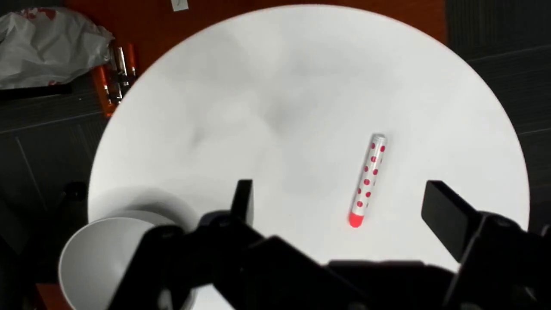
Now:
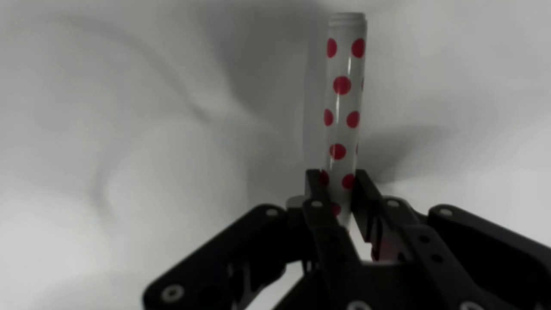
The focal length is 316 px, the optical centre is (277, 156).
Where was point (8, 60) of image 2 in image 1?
[210, 66]
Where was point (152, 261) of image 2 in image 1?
[230, 176]
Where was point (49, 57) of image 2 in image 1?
[229, 71]
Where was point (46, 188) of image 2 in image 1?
[196, 125]
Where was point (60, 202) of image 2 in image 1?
[199, 133]
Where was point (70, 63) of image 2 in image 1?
[237, 76]
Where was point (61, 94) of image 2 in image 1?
[226, 87]
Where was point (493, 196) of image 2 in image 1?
[391, 189]
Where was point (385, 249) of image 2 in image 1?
on the gripper
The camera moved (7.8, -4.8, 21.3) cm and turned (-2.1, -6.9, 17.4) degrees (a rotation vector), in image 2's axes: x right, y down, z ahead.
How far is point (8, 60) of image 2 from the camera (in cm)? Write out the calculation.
Match in image 1: (210, 66)
Lens distortion: small
Corrected for the turn = (210, 66) rotated by (2.1, 6.9, -17.4) degrees = (223, 74)
Parallax in x = 223 − 8 = 215 px
Pixels from centre = 223 − 277 = -54 px
Depth = (focal length × move right − pixels from centre × move ahead) ÷ parallax = (316 × 7.8 − (-54) × 21.3) ÷ 215 = (2464.8 − (-1150.2)) ÷ 215 = 3615 ÷ 215 = 16.8 cm
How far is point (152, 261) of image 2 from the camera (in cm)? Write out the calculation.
Match in image 1: (230, 176)
Lens distortion: small
Corrected for the turn = (230, 176) rotated by (2.1, 6.9, -17.4) degrees = (274, 172)
Parallax in x = 274 − 152 = 122 px
Pixels from centre = 274 − 277 = -3 px
Depth = (focal length × move right − pixels from centre × move ahead) ÷ parallax = (316 × 7.8 − (-3) × 21.3) ÷ 122 = (2464.8 − (-63.9)) ÷ 122 = 2528.7 ÷ 122 = 20.7 cm
